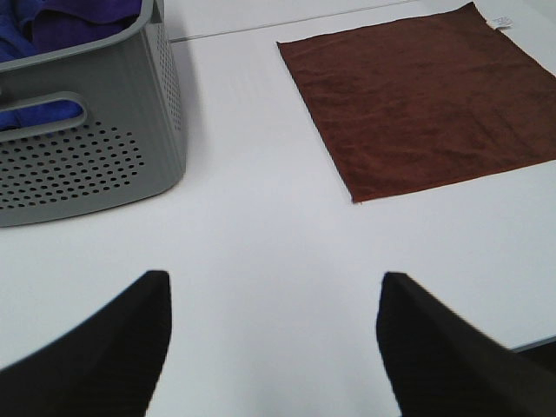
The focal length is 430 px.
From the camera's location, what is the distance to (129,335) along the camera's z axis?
89mm

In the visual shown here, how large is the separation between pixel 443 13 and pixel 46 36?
0.582 m

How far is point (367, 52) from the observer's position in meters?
0.640

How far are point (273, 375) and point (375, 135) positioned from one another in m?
0.303

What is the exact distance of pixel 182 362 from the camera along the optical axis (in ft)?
1.169

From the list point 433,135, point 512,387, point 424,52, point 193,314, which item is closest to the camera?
point 512,387

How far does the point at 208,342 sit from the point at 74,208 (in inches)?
8.02

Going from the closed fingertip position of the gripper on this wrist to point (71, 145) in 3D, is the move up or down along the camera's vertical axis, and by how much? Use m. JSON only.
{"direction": "up", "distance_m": 0.071}

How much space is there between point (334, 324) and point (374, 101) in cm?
31.2

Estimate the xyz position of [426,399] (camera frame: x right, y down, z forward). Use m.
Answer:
(0.031, 0.044, 0.090)

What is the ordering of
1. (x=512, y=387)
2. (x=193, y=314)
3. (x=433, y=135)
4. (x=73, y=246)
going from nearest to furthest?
(x=512, y=387) < (x=193, y=314) < (x=73, y=246) < (x=433, y=135)

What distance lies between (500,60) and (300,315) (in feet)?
1.561

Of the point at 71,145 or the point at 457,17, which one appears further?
the point at 457,17

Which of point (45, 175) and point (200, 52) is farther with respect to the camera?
point (200, 52)

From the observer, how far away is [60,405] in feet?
0.198

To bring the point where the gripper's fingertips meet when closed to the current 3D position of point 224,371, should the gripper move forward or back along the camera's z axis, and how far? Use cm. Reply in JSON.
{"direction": "forward", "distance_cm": 22.9}

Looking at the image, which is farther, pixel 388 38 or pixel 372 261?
pixel 388 38

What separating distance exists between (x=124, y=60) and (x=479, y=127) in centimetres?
40.8

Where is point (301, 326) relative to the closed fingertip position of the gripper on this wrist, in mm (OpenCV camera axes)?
(22, 86, 251)

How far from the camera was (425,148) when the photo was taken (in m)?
0.504

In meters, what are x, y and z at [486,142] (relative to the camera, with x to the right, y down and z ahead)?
(0.246, -0.054, 0.505)

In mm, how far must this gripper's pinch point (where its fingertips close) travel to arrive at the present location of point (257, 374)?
256

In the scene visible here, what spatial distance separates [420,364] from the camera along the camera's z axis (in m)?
0.094

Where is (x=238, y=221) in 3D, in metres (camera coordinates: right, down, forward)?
(-0.040, 0.034, 0.448)

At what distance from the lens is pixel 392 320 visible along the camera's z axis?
0.109 m

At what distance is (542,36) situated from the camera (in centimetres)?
64.4

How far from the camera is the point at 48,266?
423 millimetres
